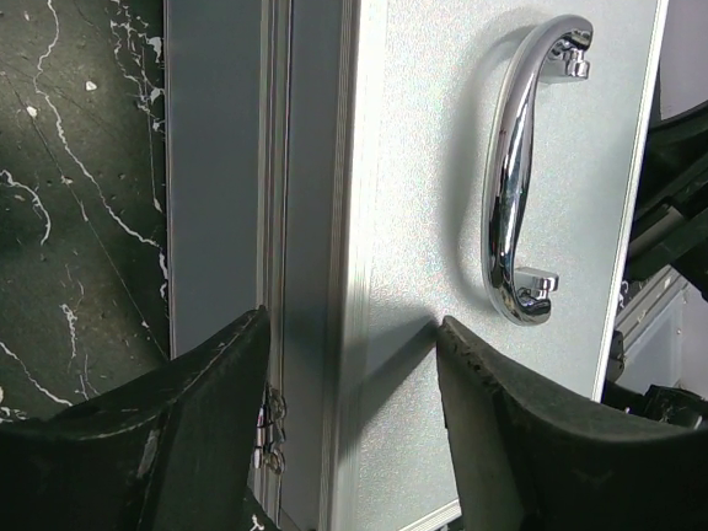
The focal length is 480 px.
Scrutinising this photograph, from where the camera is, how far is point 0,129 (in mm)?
200

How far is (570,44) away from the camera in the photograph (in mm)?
140

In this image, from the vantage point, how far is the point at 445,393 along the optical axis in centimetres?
12.7

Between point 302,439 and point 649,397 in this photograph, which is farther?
point 649,397

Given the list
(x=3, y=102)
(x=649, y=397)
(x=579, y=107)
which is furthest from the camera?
(x=649, y=397)

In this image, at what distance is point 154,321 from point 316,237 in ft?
0.54

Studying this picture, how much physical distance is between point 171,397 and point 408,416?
8.5 cm

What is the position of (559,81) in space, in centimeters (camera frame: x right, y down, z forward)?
(6.7, -6.0, 15.4)

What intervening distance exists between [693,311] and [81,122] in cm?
81.3

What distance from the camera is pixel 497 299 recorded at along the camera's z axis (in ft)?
0.48

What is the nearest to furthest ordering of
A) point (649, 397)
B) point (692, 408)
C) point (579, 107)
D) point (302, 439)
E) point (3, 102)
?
point (302, 439), point (579, 107), point (3, 102), point (692, 408), point (649, 397)

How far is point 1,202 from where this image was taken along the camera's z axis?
0.673 feet

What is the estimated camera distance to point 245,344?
0.12 m

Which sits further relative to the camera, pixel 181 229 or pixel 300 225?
pixel 181 229

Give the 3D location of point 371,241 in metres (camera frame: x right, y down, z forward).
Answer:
(0.005, -0.006, 0.123)

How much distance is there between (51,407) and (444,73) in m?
0.23

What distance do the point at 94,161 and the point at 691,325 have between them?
821mm

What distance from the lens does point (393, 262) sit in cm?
12.9

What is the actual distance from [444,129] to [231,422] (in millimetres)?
91

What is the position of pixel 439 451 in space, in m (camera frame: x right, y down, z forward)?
(0.029, 0.063, 0.162)

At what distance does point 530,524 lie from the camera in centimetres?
6.8

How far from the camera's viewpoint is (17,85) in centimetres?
20.0

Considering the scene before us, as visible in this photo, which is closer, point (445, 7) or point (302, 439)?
point (445, 7)
